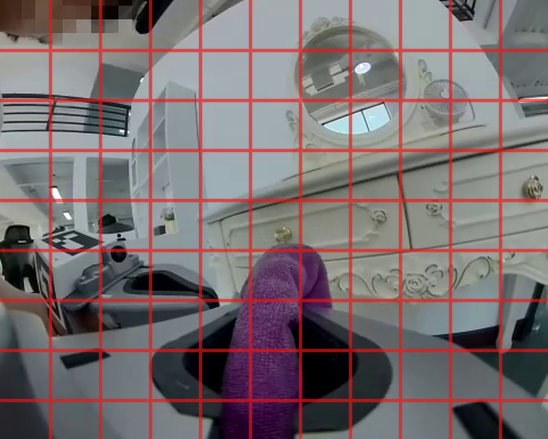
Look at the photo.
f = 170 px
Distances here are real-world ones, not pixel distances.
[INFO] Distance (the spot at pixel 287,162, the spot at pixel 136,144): 162.6 cm.
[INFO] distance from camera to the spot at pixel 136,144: 136.4 cm.
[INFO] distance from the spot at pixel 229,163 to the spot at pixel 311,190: 83.9 cm.
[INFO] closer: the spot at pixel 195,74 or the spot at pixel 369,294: The spot at pixel 369,294.
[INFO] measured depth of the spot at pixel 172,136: 100.7 cm.
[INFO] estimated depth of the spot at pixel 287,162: 77.0 cm.
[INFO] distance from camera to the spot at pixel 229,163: 99.8 cm.
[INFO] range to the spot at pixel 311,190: 28.4 cm.
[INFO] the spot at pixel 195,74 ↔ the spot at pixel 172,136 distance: 73.1 cm.
